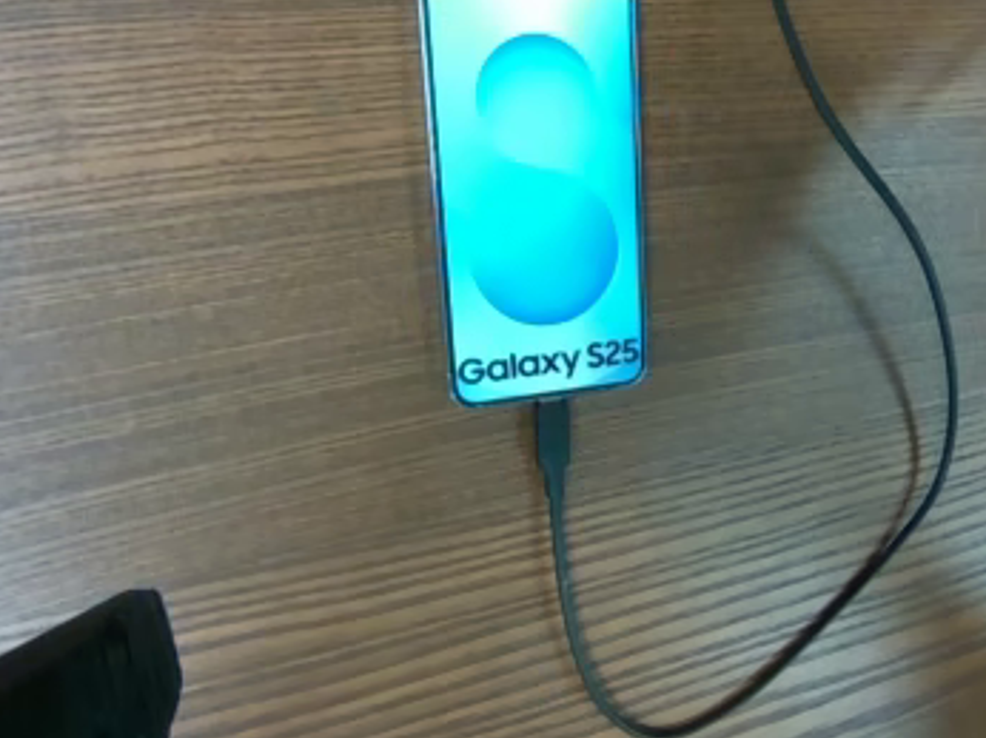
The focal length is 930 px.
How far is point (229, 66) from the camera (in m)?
0.27
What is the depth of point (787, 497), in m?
0.37
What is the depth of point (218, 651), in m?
0.30
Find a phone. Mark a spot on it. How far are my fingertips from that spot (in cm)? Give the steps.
Where the fingertips would meet: at (622, 640), depth: about 9.5 cm
Phone: at (525, 9), depth: about 29.3 cm
Forward = object depth - fingertip depth = 29.3 - 9.5 = 19.8 cm
Right of the fingertips: about -3.3 cm
Down from the fingertips: about -13.0 cm
Distance = sqrt(forward^2 + right^2 + down^2) = sqrt(19.8^2 + (-3.3)^2 + (-13.0)^2) = 23.9 cm
